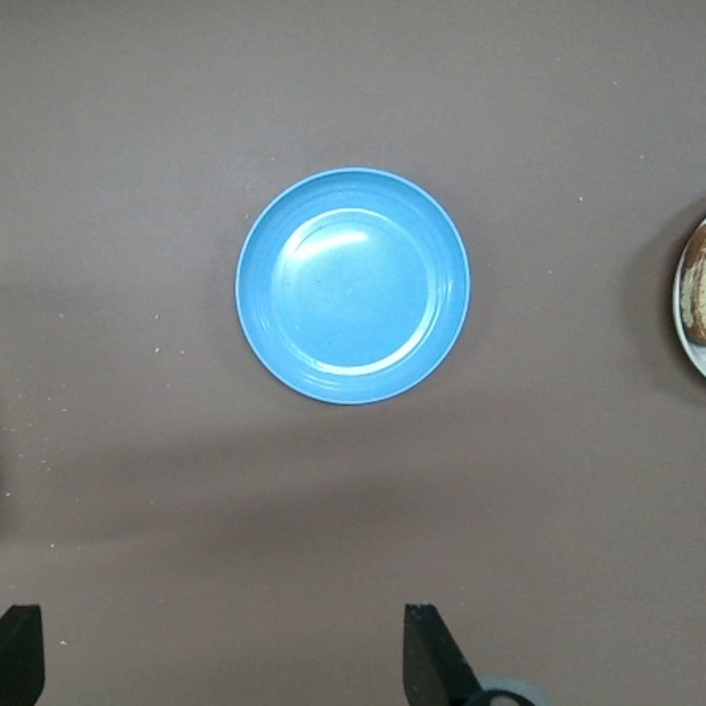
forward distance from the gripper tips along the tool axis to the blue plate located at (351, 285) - 15 in
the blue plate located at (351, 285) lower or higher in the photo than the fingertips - higher
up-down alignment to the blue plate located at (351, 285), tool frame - up: 5 in
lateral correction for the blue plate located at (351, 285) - right
